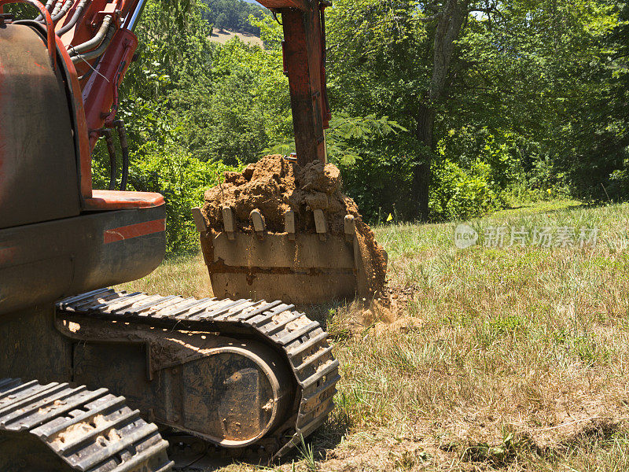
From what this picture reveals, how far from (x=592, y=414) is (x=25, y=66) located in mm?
3321

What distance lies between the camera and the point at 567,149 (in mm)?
17203

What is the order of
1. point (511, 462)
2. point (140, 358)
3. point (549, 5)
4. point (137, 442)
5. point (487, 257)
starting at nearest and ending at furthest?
point (137, 442), point (511, 462), point (140, 358), point (487, 257), point (549, 5)

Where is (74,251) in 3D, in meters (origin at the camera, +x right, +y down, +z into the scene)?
(-1.12, 0.07, 2.89)

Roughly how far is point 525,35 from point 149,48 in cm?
902

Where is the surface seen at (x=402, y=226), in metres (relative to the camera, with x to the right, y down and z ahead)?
(1.72, -0.18, 12.12)

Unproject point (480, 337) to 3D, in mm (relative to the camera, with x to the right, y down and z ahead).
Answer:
(1246, 763, 4625)

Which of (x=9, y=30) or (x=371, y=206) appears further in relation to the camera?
(x=371, y=206)

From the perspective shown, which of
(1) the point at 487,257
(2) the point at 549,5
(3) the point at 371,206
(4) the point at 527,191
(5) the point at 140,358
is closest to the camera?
(5) the point at 140,358

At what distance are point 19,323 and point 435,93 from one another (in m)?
13.6

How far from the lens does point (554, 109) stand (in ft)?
51.8

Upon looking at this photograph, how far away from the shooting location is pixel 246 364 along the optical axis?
136 inches

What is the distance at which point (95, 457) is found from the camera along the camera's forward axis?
7.57 ft

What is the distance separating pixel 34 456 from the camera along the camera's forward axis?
8.41ft

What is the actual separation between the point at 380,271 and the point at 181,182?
1051cm

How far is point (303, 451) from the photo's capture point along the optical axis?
339 centimetres

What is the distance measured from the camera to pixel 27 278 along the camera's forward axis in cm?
268

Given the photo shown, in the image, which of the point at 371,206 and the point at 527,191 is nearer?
the point at 371,206

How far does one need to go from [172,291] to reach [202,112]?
20.3 meters

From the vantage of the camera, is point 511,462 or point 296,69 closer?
point 511,462

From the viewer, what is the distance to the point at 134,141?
40.5 ft

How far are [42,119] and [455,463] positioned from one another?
8.39 feet

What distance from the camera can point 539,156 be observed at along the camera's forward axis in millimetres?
26922
